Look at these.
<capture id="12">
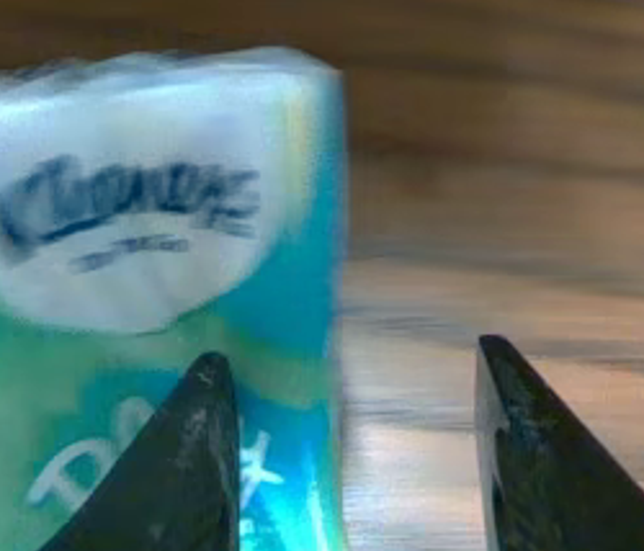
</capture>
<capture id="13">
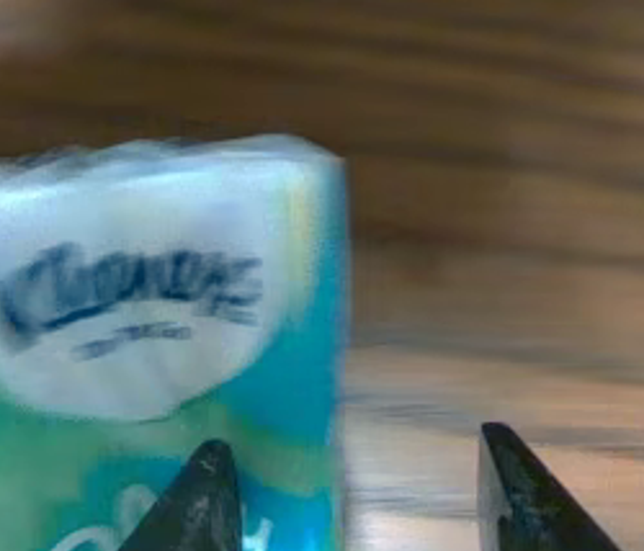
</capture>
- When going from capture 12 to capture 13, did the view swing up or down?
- up
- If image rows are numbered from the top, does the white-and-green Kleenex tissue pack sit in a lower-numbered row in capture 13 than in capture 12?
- no
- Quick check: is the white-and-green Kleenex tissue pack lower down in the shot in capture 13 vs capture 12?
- yes
